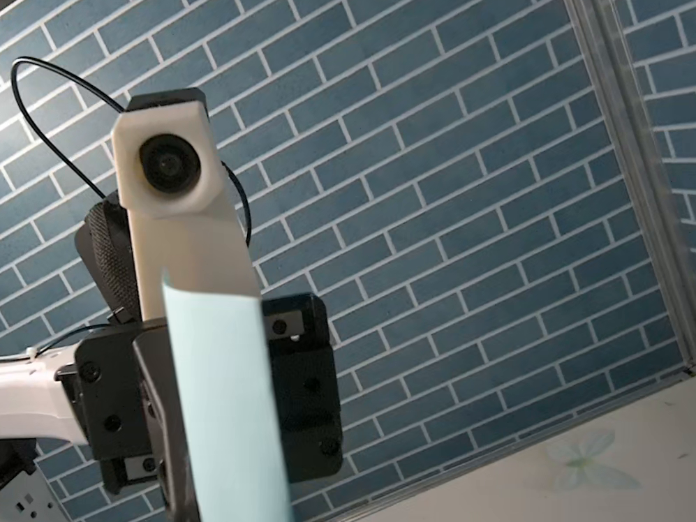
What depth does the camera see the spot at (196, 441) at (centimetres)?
8.8 centimetres, roughly.

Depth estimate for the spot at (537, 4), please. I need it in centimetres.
Maybe 65.8 centimetres.

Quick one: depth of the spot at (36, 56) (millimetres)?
567 millimetres, roughly.

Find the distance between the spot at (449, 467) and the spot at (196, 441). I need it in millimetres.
~756 millimetres

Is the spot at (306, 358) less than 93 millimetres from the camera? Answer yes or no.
No

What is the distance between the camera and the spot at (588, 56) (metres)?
Roughly 0.676 metres.

